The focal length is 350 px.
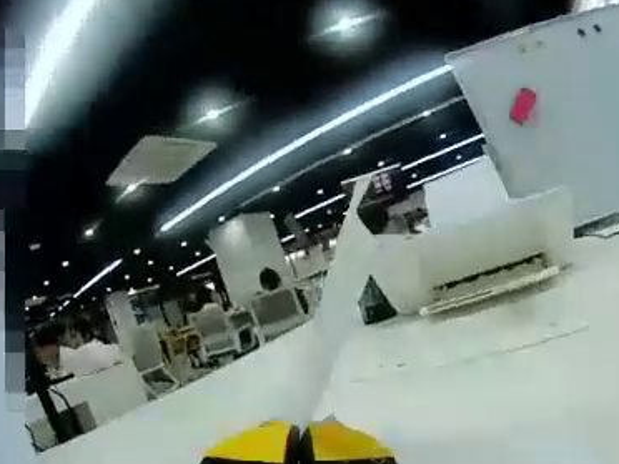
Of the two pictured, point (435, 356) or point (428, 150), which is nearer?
point (435, 356)

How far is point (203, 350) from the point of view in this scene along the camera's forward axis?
11.484ft

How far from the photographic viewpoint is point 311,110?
3.993 metres

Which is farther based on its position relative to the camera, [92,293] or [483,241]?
[92,293]

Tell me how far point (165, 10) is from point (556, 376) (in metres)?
2.645

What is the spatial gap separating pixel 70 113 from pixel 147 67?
0.790 meters

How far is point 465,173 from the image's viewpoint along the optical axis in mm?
886

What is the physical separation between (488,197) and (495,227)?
0.284 meters

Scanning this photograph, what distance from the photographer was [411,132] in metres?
5.405

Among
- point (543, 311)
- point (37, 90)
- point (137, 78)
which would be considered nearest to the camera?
point (543, 311)

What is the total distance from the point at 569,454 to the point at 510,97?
37.72 inches

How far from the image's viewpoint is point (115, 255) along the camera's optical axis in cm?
476.6

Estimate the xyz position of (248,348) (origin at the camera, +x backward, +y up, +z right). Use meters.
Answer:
(-3.439, -1.199, -0.627)

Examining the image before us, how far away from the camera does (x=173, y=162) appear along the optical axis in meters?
3.427

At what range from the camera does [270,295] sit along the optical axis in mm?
2983

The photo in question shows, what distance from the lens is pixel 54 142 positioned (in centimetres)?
253.5

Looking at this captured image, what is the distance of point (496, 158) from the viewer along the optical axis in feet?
2.808

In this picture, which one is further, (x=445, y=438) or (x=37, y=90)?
(x=37, y=90)

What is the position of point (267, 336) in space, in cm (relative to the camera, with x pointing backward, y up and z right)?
(-303.5, -94.1, -38.1)

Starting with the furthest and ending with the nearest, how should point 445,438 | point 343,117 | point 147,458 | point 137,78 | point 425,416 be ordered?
1. point 343,117
2. point 137,78
3. point 147,458
4. point 425,416
5. point 445,438

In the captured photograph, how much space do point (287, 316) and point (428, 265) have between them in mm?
2486

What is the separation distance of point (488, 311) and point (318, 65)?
10.613 feet

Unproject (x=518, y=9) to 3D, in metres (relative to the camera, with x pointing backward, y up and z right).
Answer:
(-2.730, 2.498, 2.269)
